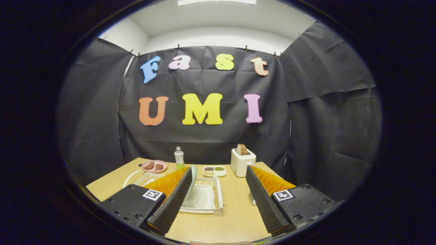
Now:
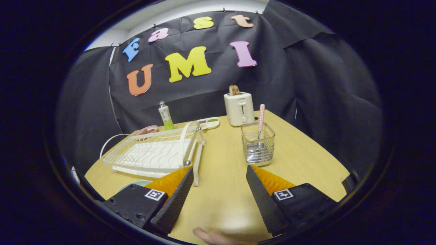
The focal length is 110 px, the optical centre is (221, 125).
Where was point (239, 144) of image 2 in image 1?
[245, 192]
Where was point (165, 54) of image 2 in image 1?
[183, 91]
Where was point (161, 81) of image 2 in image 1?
[174, 120]
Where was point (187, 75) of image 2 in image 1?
[200, 122]
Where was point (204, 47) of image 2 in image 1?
[221, 96]
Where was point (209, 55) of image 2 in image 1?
[224, 106]
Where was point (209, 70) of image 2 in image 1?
[220, 122]
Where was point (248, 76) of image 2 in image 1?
[253, 131]
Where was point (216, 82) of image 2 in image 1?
[225, 134]
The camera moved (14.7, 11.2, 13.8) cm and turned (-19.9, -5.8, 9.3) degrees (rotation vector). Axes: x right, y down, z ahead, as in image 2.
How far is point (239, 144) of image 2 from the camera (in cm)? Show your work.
Same point in image 1: (245, 192)
Lens distortion: too large to triangulate
Estimated depth ~ 37.7 cm
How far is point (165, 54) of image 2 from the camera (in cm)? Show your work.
Same point in image 1: (183, 91)
Lens distortion: too large to triangulate
Estimated depth ~ 63.5 cm
